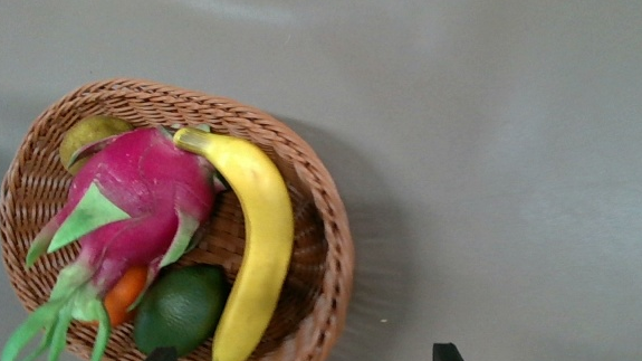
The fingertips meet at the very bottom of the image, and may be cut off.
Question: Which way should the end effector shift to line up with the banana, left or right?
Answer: With respect to the fingers, the banana is located on the left.

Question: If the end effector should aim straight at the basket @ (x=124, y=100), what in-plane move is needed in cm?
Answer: Aiming the tool tip at the basket without moving forward requires 16.9 cm left and 11.8 cm up.

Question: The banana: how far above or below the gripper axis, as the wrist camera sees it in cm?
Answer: The up/down move of the end effector in its own frame that lines it up with the banana is 5.9 cm up.

